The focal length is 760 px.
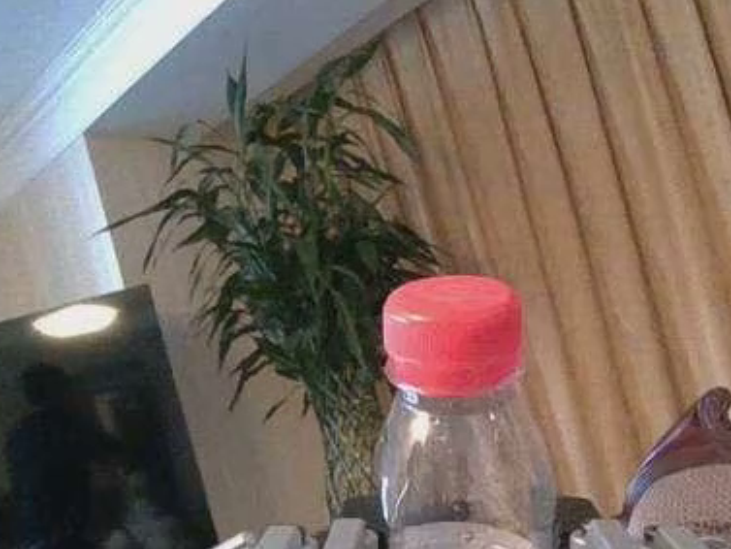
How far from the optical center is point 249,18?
2.35 meters

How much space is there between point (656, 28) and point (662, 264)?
67.2cm

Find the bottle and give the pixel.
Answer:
(456, 454)

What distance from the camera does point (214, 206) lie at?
7.348ft

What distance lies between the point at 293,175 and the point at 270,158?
0.09 m

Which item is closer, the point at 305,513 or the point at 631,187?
the point at 631,187

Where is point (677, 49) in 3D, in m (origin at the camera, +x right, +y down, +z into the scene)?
(0.873, -0.628, 2.106)

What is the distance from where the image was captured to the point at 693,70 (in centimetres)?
207.4

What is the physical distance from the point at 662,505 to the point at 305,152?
1.35 m

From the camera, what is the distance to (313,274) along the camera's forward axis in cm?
214.1

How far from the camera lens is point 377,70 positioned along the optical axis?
2855 mm

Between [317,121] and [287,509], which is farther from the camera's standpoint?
[287,509]

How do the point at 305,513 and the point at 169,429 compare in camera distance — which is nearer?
the point at 169,429

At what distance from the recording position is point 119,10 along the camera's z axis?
2.48 meters

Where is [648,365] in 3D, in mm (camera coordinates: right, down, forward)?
(858, 276, 2222)

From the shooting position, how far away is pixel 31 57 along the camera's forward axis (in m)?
2.65

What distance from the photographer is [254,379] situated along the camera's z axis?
2.94 m

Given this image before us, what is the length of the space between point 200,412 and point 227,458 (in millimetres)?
200
